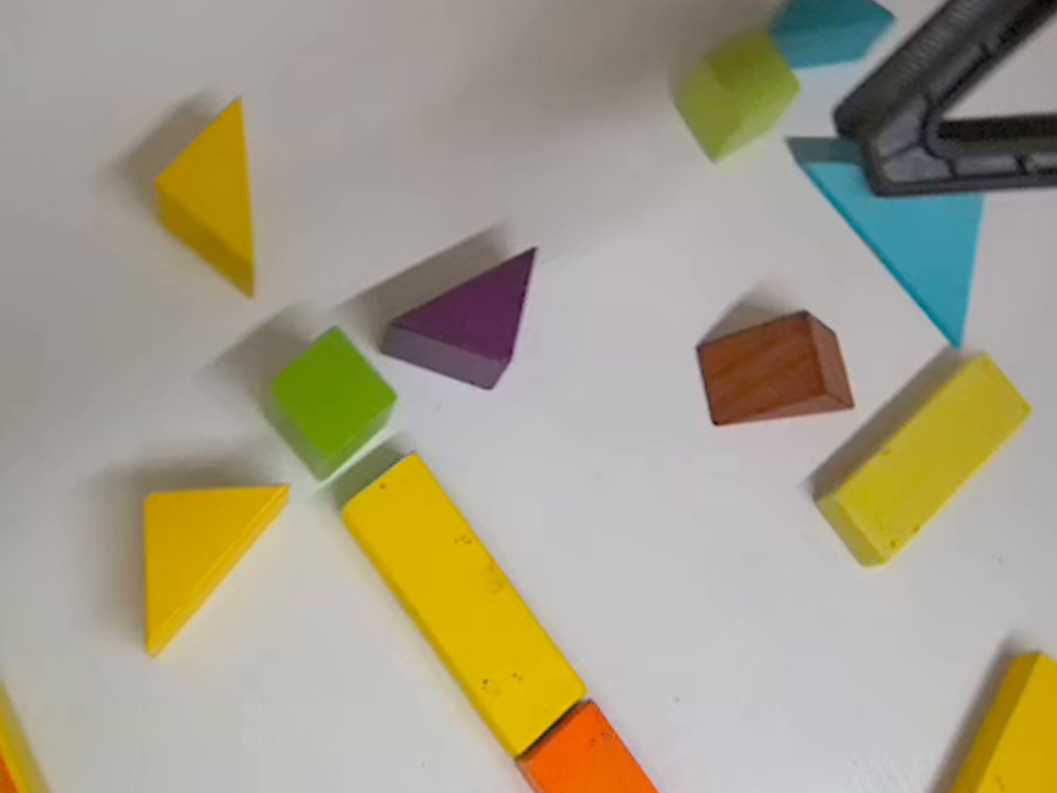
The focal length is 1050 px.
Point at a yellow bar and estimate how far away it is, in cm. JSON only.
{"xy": [434, 564], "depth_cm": 32.8}
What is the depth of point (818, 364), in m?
0.365
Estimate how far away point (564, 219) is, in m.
0.387
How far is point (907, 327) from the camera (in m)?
0.408
